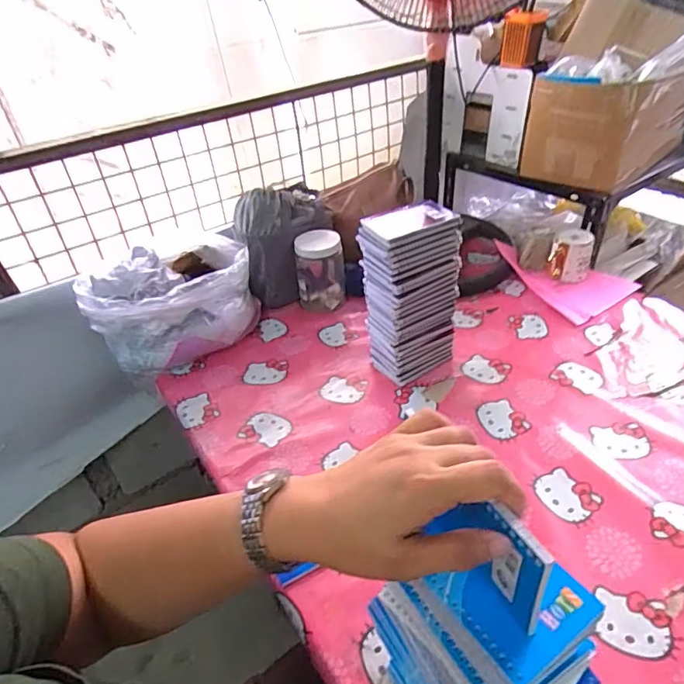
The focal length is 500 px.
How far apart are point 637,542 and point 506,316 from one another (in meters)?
0.50

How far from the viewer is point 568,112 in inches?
40.49

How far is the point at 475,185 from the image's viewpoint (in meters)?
1.57

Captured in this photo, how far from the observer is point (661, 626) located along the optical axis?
21.50 inches

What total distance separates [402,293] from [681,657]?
0.54 meters

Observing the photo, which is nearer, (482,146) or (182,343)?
(182,343)

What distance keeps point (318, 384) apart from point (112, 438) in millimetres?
501

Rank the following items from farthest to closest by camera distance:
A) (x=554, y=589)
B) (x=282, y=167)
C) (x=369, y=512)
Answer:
(x=282, y=167) > (x=554, y=589) > (x=369, y=512)

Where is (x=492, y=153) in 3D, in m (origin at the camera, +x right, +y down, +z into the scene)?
(0.377, -0.470, 1.245)

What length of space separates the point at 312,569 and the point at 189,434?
32.5 cm

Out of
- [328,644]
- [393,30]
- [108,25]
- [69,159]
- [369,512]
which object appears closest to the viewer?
[369,512]

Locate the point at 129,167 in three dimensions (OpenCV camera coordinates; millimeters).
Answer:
(-404, -331, 948)

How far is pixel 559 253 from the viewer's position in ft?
3.54

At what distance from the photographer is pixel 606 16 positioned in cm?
104.8

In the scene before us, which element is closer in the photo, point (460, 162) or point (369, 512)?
point (369, 512)

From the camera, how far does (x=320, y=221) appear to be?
3.486ft

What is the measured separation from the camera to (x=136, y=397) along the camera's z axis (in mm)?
1072

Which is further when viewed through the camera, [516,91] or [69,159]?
[516,91]

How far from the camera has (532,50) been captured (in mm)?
1119

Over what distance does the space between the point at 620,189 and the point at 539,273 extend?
0.782 feet

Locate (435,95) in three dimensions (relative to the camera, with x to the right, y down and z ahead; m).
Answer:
(0.193, -0.510, 1.029)

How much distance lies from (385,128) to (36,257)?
85.2cm

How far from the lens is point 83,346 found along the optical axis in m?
1.00
